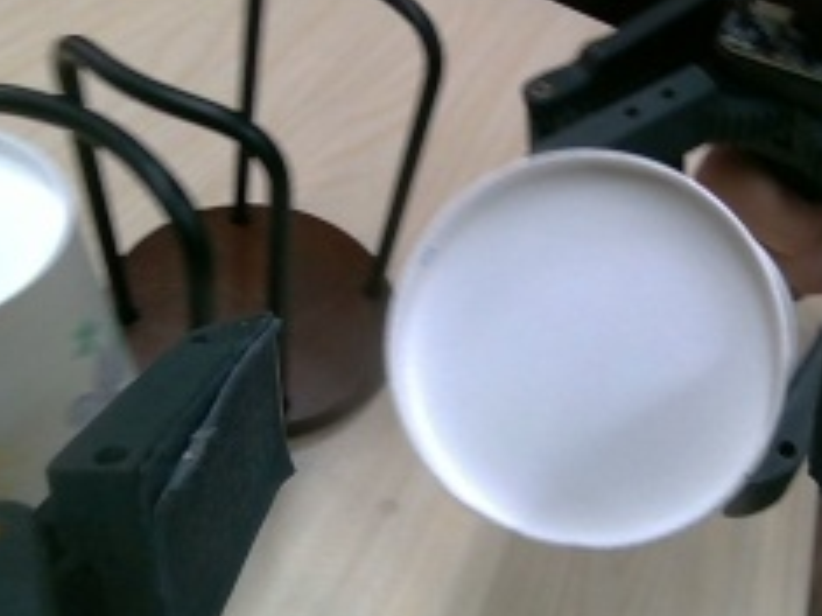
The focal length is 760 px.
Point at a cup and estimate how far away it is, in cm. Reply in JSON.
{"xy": [592, 320], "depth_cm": 10.1}
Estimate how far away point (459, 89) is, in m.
0.428
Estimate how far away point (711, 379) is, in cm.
9.6
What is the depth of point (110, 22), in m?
0.392
